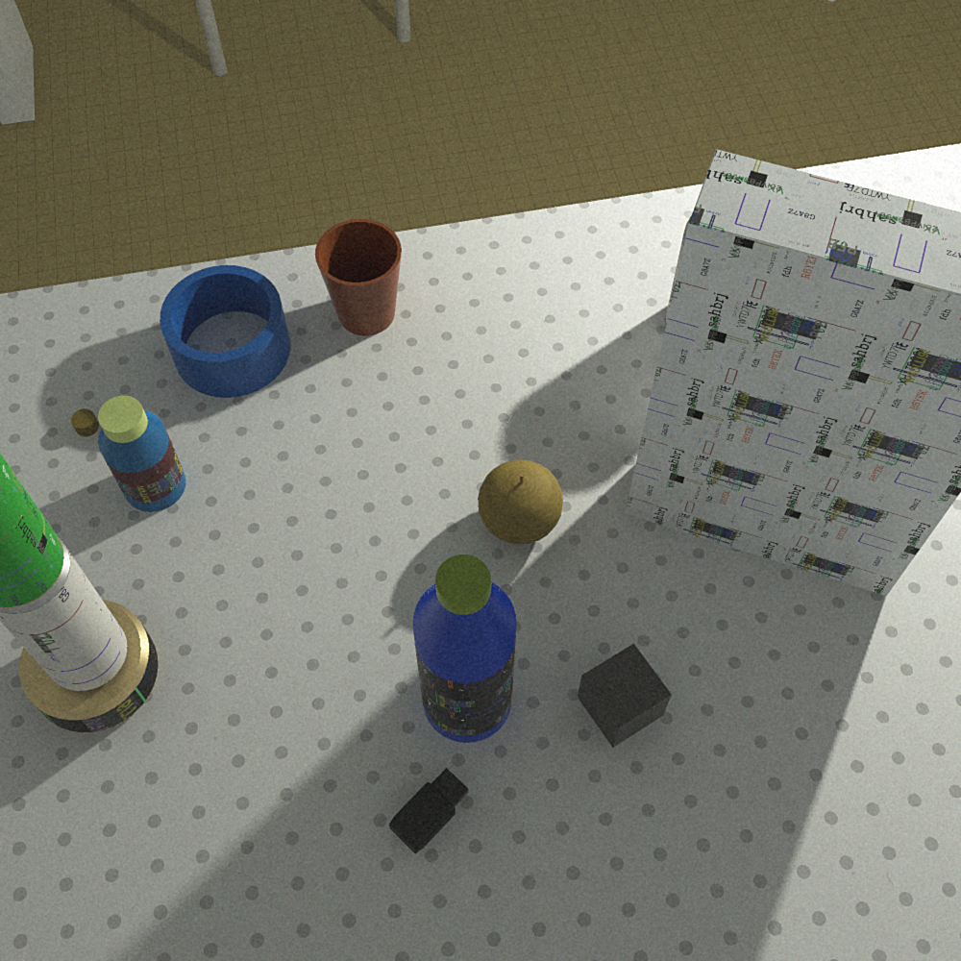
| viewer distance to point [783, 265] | 605 millimeters |
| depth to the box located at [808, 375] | 670 millimeters |
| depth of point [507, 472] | 831 millimeters |
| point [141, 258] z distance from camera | 2152 millimeters |
